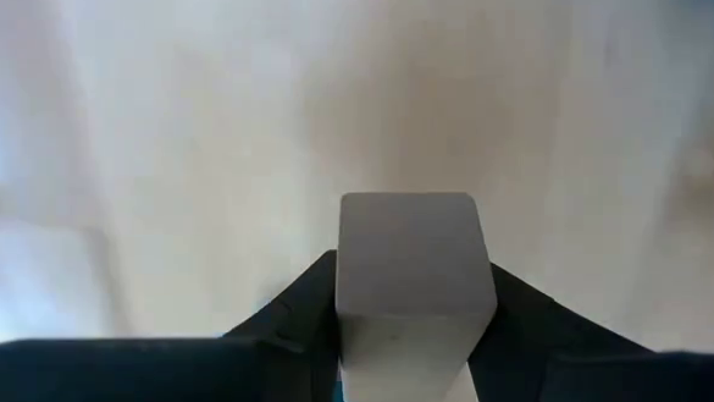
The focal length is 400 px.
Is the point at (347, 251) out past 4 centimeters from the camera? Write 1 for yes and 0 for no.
1
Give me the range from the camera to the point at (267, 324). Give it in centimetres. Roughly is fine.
6 centimeters.
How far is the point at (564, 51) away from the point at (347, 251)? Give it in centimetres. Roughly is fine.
11 centimeters.
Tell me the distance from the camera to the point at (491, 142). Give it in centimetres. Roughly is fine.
15 centimeters.
